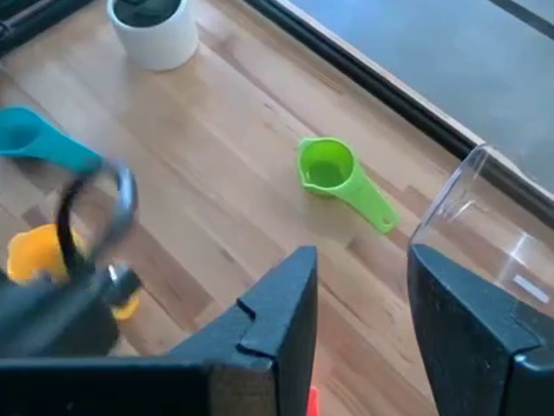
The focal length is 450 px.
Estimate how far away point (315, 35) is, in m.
0.626
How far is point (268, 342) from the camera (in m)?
0.061
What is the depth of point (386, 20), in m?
1.799
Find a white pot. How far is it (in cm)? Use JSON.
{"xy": [160, 44], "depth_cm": 56.2}
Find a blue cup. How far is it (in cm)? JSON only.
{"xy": [20, 136], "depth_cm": 52.5}
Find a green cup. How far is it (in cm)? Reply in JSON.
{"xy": [333, 176], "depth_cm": 53.7}
